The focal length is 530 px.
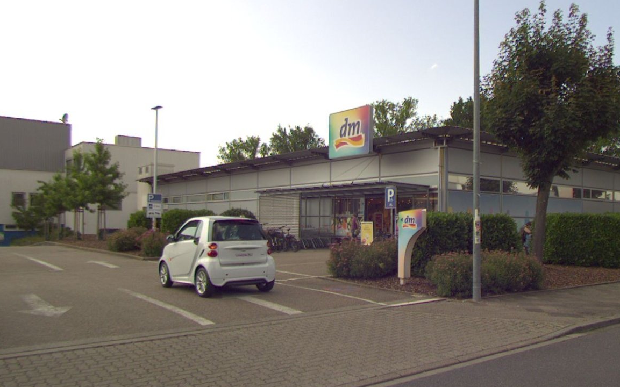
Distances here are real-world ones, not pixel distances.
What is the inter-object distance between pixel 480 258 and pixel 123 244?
1645 cm

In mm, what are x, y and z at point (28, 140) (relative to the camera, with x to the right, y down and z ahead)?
(-28767, -5186, 57893)

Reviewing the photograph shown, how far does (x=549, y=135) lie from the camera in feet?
44.6

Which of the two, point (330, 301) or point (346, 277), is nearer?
point (330, 301)

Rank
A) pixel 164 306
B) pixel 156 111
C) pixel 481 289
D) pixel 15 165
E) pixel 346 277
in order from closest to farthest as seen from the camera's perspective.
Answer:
pixel 164 306 < pixel 481 289 < pixel 346 277 < pixel 156 111 < pixel 15 165

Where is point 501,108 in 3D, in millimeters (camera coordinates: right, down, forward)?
(5322, -2261, 14573)

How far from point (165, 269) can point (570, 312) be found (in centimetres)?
826

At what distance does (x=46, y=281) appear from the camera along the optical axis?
43.5 ft

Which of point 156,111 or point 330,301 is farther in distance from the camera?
point 156,111

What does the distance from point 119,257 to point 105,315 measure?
44.4ft

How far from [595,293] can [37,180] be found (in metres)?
58.4

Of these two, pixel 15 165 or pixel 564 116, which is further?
pixel 15 165

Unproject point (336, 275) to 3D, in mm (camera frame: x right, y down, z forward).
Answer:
(697, 2039, 13688)

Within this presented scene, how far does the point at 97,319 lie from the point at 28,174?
2205 inches

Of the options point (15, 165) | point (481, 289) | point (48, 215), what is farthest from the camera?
point (15, 165)

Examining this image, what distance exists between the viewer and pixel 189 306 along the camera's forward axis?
9.34 m

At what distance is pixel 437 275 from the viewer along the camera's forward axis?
36.0ft

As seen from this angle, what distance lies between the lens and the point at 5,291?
11.2 m

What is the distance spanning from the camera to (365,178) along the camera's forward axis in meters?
25.1

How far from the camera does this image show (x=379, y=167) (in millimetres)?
24417

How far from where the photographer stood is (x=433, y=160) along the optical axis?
71.4 feet

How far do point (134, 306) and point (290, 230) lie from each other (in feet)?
55.8

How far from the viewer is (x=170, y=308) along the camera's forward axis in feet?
29.5
